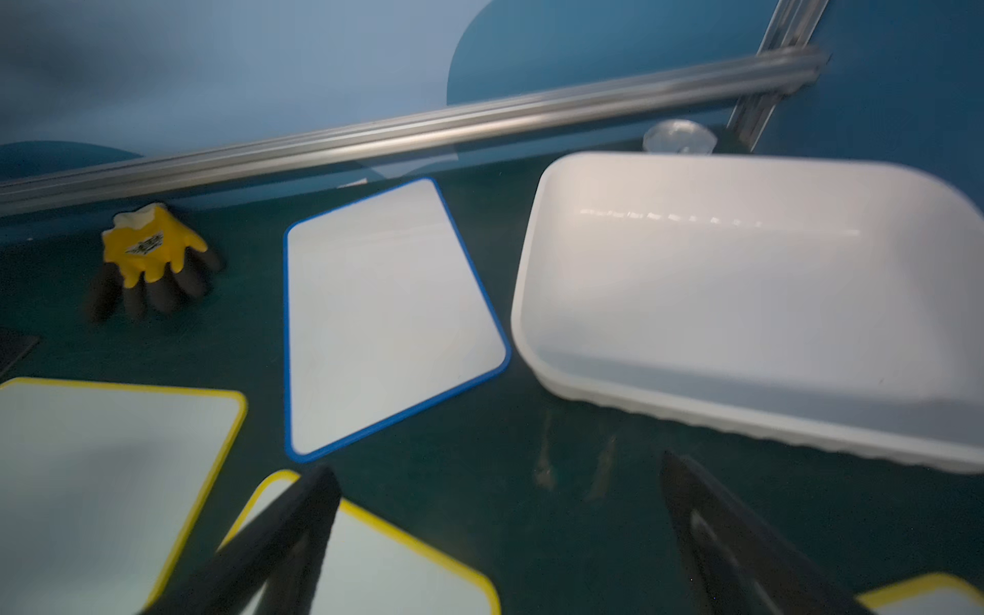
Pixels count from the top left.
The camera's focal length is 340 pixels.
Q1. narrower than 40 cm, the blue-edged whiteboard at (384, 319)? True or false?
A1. True.

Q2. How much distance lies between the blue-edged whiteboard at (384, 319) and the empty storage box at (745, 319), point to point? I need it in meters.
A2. ~0.358 m.

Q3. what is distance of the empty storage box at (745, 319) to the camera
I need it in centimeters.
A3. ~32.0 cm.

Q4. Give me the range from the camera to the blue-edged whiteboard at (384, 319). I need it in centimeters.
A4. ~37.6 cm.

